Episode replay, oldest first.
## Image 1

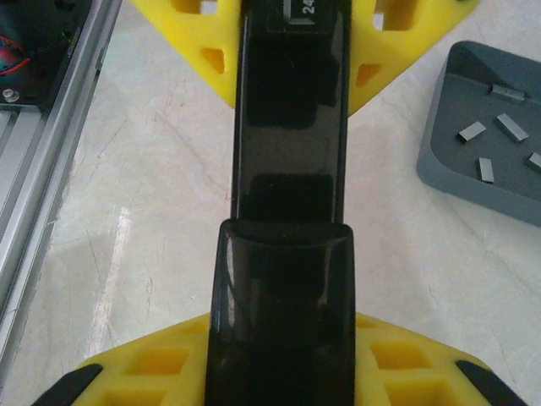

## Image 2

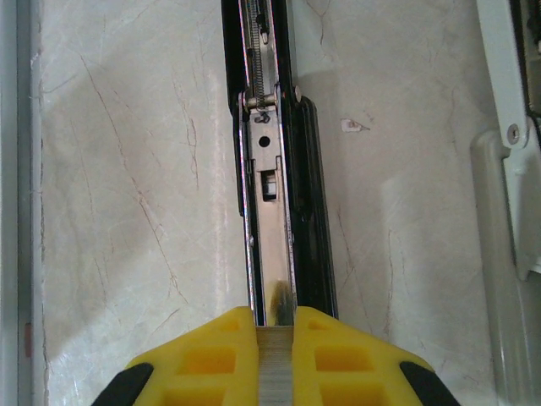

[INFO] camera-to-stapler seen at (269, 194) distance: 11.1 cm
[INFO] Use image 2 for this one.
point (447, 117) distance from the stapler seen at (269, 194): 7.4 cm
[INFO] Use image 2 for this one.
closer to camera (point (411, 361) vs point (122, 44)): Point (411, 361)
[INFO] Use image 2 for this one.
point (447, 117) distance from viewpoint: 12.3 cm
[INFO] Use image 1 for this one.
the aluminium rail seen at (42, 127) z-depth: 33.5 cm
